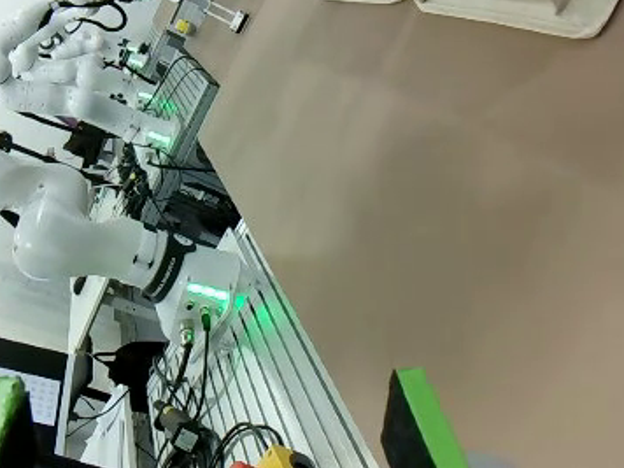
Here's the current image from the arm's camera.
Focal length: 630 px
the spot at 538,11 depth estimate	16.5in
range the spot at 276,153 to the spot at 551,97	18.1in
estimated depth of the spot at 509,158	17.3in
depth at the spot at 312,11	36.2in
